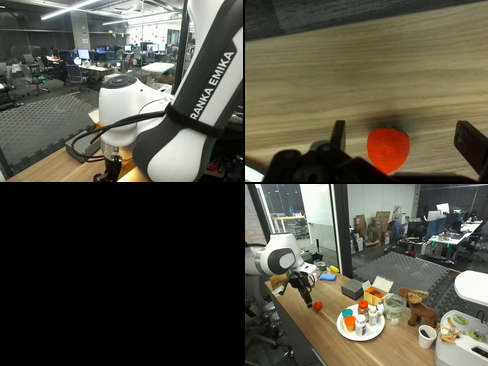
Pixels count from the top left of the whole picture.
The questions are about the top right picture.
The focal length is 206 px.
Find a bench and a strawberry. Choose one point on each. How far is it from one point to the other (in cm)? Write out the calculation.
Bench: pixel (378, 72), depth ~ 21.0 cm
Strawberry: pixel (388, 150), depth ~ 19.7 cm
Offset in the image plane ~ 7.6 cm
Depth offset = 21.0 - 19.7 = 1.3 cm
Straight-line distance = sqrt(offset in the image plane**2 + depth offset**2) = sqrt(7.6**2 + 1.3**2) = 7.7 cm
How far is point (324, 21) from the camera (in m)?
1.235
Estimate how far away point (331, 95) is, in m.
0.219
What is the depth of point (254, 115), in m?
0.228
